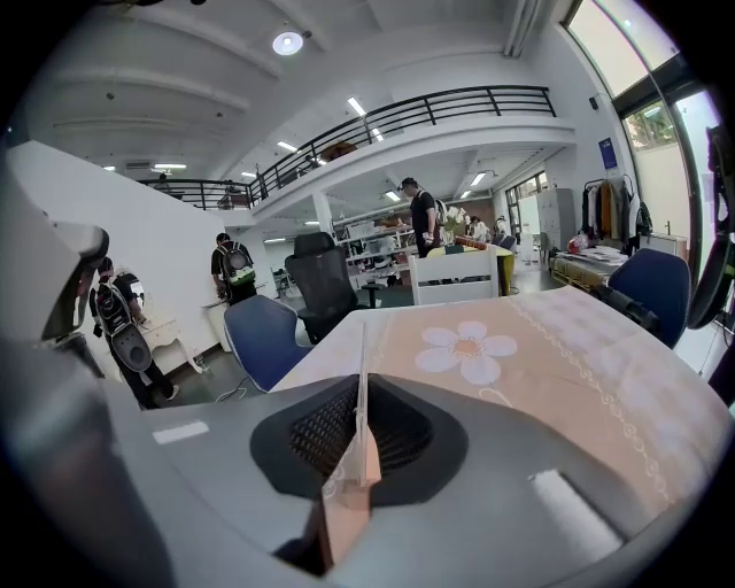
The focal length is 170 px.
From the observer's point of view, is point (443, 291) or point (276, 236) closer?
point (443, 291)

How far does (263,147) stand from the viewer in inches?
165.52

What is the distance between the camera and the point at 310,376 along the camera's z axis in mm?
295

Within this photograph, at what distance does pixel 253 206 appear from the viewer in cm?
434.8

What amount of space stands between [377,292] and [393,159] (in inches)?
103.79

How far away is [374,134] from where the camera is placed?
2.836 metres

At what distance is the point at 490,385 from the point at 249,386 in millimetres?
1881

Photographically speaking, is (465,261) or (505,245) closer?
(465,261)

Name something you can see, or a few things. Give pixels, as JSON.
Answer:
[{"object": "thin beige card", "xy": [357, 355]}]

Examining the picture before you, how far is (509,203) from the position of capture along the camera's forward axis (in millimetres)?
4469

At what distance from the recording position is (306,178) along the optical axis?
127.03 inches

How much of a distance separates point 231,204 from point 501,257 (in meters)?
6.048

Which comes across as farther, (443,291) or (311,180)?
(311,180)

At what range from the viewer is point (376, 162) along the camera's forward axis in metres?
2.767

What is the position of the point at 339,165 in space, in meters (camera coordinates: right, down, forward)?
(-0.555, -2.421, 2.911)

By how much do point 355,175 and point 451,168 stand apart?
2513mm

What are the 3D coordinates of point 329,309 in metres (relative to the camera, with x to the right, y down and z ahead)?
(-0.320, 0.157, 1.394)

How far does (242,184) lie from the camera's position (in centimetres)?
393.2
